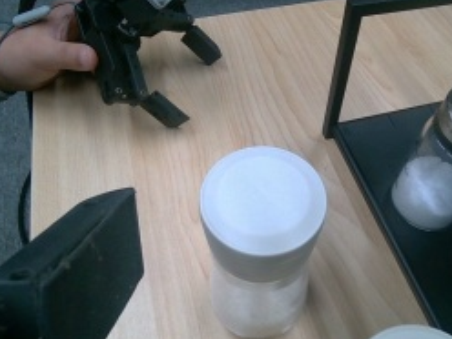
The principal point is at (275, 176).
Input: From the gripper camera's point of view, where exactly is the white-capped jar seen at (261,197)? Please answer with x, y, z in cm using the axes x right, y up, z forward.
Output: (-0.6, -0.9, 17.1)
